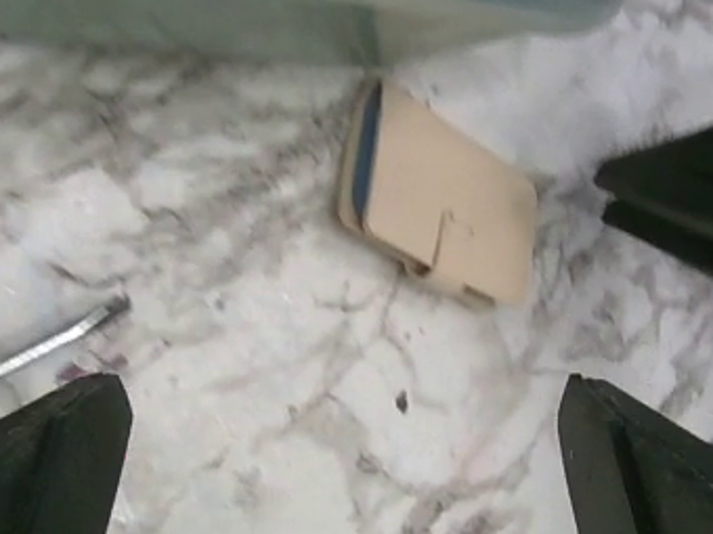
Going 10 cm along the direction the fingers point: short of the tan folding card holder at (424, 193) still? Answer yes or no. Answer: yes
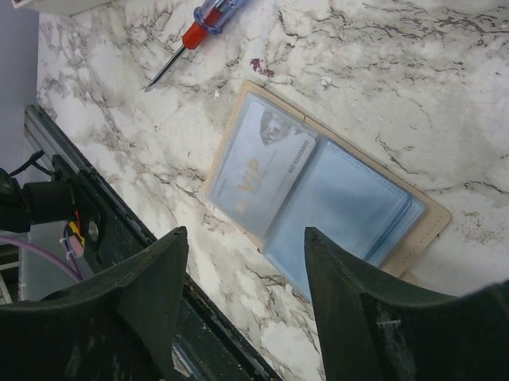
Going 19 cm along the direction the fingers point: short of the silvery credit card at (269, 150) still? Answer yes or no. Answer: no
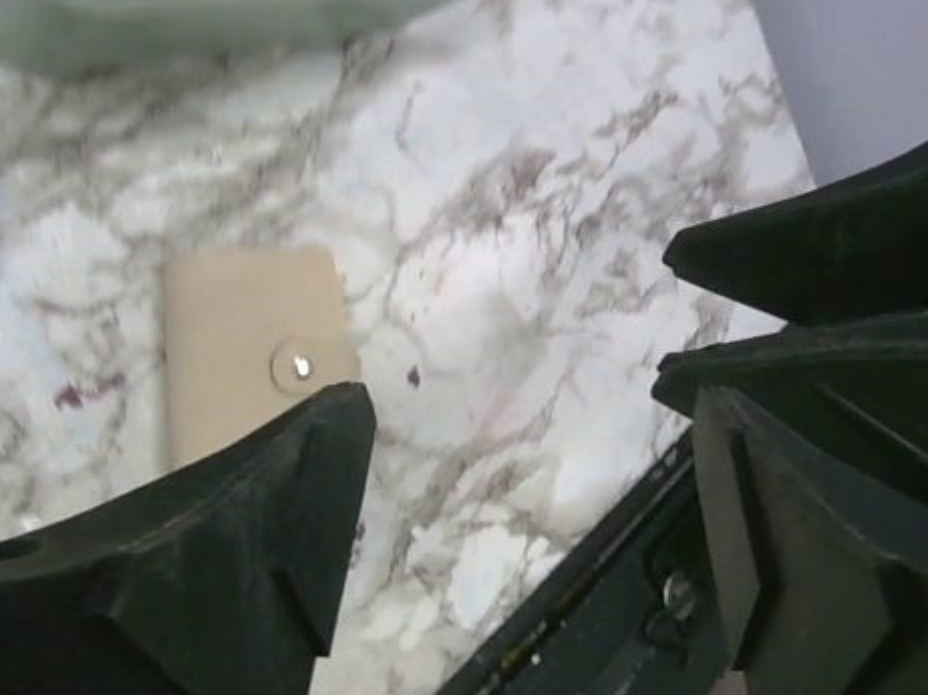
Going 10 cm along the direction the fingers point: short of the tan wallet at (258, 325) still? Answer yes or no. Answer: yes
